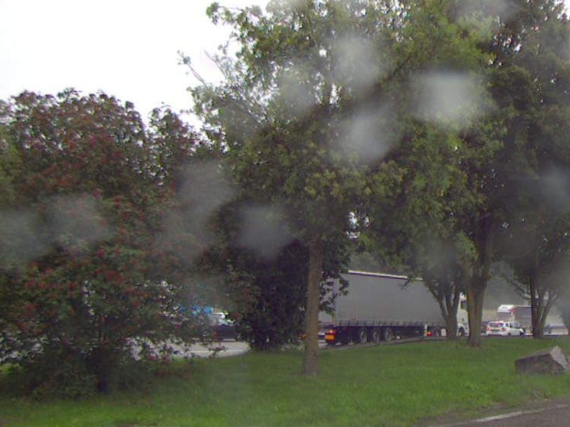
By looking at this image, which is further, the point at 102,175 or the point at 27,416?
the point at 102,175

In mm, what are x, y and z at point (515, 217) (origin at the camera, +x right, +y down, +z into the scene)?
(6085, 89, 19559)

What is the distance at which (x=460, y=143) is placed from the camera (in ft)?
38.5

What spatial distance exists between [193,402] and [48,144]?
4139 millimetres

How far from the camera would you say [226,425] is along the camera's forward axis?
7889mm

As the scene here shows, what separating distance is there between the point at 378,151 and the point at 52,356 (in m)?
5.64

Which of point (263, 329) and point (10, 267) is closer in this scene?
point (10, 267)

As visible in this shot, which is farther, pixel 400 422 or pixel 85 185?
pixel 85 185

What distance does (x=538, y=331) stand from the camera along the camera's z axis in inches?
986

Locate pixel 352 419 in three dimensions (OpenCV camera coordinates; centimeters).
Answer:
(80, 233, 867)

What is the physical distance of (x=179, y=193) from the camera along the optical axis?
12.7 m

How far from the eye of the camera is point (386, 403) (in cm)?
976

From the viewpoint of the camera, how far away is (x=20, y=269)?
9.90 metres

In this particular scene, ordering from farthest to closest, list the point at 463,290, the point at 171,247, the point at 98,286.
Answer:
the point at 463,290 > the point at 171,247 > the point at 98,286

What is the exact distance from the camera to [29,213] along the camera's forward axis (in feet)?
35.4

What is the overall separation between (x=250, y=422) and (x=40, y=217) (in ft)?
16.3

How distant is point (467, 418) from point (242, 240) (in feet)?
28.6

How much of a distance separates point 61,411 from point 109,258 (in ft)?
6.63

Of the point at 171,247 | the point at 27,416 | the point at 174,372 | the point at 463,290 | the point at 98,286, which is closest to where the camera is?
the point at 27,416

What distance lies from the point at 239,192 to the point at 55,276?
17.7ft

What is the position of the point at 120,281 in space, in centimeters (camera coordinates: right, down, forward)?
(-207, 85, 986)

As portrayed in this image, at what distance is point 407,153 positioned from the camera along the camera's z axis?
11233mm

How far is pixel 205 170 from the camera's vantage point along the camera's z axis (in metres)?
12.8
